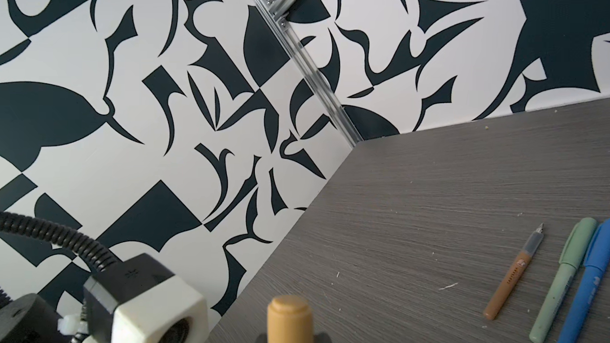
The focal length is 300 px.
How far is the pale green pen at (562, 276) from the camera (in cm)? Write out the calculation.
True size ≈ 13.8 cm
Edge pixels: (534, 342), (588, 217)
Size in pixels = √((588 - 534)² + (342 - 217)²) = 136 px
Distance = focal length × true size / size in pixels = 300 × 13.8 / 136 = 30.4 cm
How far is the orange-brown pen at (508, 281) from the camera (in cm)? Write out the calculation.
True size ≈ 11.9 cm
Edge pixels: (486, 318), (542, 227)
Size in pixels = √((542 - 486)² + (318 - 227)²) = 107 px
Distance = focal length × true size / size in pixels = 300 × 11.9 / 107 = 33.4 cm
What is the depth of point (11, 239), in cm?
55.1
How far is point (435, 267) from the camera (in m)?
0.397
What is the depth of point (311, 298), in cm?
51.3
